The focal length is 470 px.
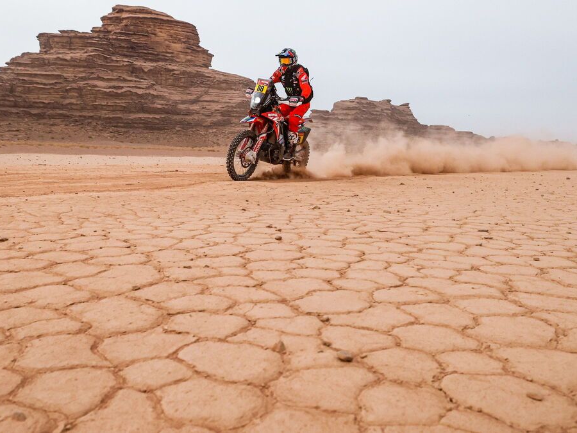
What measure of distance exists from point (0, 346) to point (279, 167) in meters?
7.60

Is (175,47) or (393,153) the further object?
(175,47)

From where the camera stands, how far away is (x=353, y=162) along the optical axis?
976 centimetres

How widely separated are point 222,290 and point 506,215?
369 centimetres

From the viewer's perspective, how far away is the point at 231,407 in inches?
50.0

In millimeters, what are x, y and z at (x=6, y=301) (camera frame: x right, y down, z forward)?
(-1227, 372, 1985)

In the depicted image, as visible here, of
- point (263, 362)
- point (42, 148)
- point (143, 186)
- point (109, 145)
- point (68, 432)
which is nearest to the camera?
point (68, 432)

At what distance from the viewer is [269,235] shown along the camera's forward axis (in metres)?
3.60

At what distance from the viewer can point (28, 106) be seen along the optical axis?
42225 mm

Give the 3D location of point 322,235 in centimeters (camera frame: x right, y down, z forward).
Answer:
(26, 15, 369)

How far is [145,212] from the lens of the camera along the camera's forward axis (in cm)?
447

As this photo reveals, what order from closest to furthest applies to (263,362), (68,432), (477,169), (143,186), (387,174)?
(68,432) < (263,362) < (143,186) < (387,174) < (477,169)

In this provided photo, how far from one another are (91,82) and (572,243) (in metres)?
48.3

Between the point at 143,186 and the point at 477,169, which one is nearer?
the point at 143,186

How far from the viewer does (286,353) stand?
1605 millimetres

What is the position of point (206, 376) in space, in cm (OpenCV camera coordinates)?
(-25, 49, 143)

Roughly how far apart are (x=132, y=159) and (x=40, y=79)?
33.7 metres

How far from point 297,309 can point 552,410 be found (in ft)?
3.26

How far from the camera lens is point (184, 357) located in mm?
1545

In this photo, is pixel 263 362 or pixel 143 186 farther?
pixel 143 186

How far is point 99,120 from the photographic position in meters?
43.4

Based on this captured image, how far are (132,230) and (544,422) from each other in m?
3.03

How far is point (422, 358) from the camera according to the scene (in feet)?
5.28
